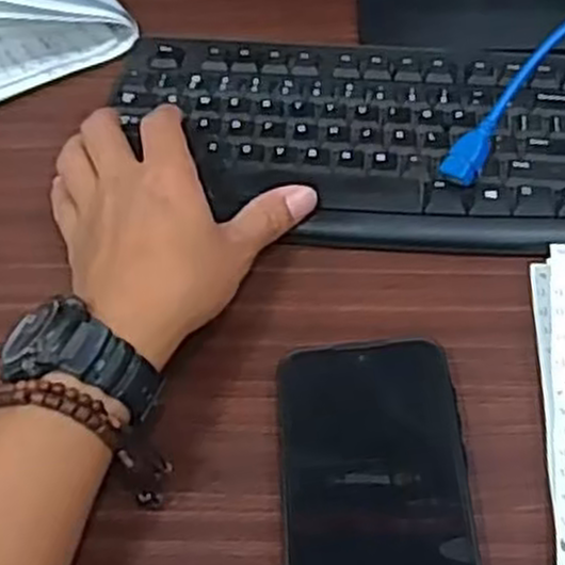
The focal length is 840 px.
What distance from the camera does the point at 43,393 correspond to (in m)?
0.333

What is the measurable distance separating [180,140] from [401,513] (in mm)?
217

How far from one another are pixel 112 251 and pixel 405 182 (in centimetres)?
16.4

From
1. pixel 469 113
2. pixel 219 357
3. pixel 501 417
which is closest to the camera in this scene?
pixel 501 417

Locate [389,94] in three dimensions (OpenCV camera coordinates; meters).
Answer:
(0.064, -0.112, 0.501)

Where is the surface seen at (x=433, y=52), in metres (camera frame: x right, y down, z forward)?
(0.094, -0.142, 0.520)

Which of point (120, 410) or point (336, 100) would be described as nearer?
point (120, 410)

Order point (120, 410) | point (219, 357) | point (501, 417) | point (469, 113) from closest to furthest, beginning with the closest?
point (120, 410) < point (501, 417) < point (219, 357) < point (469, 113)

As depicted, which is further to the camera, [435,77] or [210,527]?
[435,77]

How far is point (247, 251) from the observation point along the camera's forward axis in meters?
0.420

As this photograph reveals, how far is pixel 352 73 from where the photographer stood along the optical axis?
51.7cm

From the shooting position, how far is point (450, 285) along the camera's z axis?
436 mm

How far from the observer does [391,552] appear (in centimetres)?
33.2

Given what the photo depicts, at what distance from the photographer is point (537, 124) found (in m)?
0.474

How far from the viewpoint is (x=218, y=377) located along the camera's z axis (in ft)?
1.365

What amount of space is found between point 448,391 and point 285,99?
0.713 ft

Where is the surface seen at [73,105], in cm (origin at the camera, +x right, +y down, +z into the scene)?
(-13.1, -11.1, 55.0)

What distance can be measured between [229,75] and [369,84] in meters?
0.086

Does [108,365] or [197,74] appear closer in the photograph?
[108,365]

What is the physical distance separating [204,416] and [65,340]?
8.7 cm

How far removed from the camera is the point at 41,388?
1.100 feet

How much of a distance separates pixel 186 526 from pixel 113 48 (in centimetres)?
33.9

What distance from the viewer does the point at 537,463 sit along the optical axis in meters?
0.366
